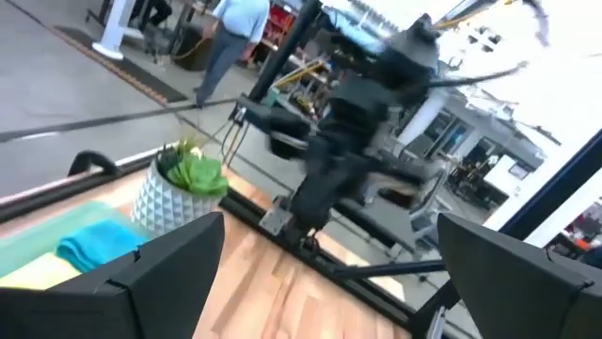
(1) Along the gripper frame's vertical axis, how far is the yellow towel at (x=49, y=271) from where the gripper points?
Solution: down 6.9 inches
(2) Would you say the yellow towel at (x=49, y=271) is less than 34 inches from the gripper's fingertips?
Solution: yep
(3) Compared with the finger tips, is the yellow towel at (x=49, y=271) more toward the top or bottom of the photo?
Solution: bottom
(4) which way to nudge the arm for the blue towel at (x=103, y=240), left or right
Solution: left
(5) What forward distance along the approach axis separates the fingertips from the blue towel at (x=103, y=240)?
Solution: 9.9 inches
